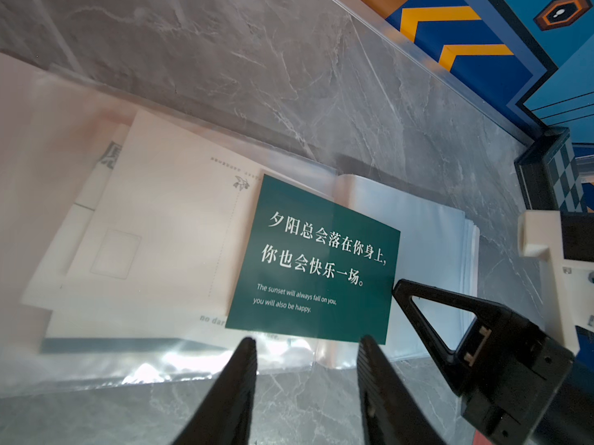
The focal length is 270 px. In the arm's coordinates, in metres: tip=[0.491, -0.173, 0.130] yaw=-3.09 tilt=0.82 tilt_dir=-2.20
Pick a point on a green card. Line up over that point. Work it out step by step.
Green card: at (316, 277)
Going straight down, the gripper lands at: (229, 301)
Gap right in the picture ≈ 0.064 m
Gap up in the picture ≈ 0.008 m
Picture right, in the arm's axes = (cos(yaw), sin(yaw)) = (cos(-3.09), sin(-3.09)) = (-0.999, -0.052)
Picture up, in the arm's axes = (-sin(yaw), cos(yaw)) = (0.052, -0.999)
Move = gap right × picture right + gap up × picture up = 0.064 × (-0.999, -0.052) + 0.008 × (0.052, -0.999) = (-0.064, -0.011) m
New position = tip + move = (0.491, -0.173) + (-0.064, -0.011) = (0.427, -0.184) m
Distance to move = √((-0.064)² + (-0.011)²) = 0.065 m
Already lined up (within 0.02 m)? 0.065 ≥ 0.02, so no
